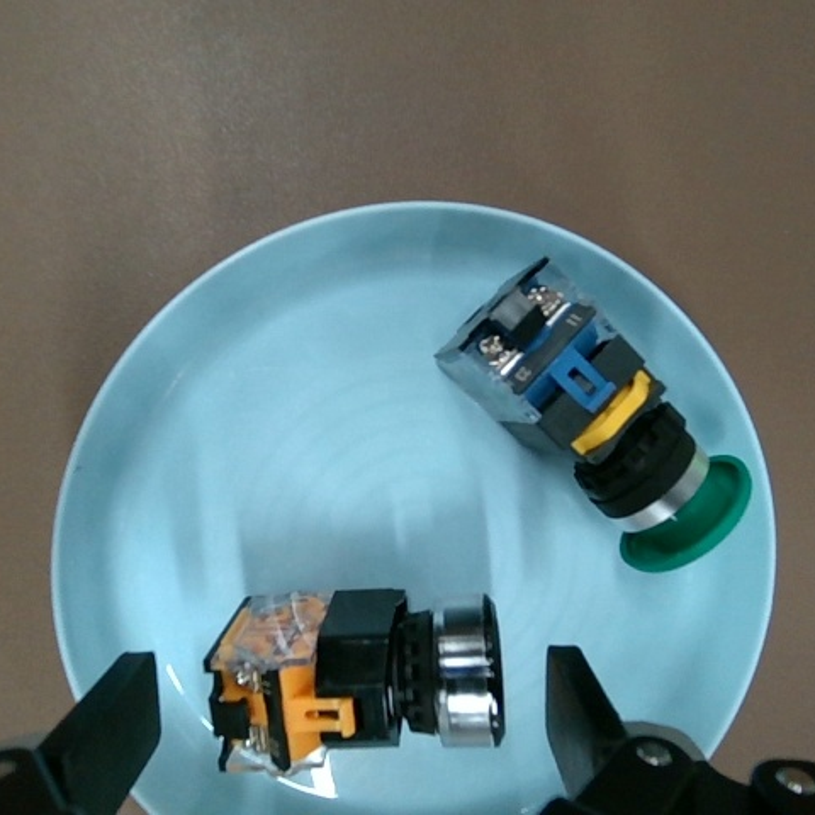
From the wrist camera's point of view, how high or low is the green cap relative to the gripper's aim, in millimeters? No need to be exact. Up by 36 mm
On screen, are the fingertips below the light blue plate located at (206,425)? Yes
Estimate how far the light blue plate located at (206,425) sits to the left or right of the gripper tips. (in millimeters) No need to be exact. Left by 41 mm
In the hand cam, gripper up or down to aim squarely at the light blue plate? Up
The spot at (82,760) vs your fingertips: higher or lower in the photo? Lower
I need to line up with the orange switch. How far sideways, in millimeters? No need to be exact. Left by 4 mm
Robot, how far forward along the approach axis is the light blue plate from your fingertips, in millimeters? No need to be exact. 17 mm
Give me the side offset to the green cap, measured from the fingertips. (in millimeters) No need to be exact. Right by 84 mm
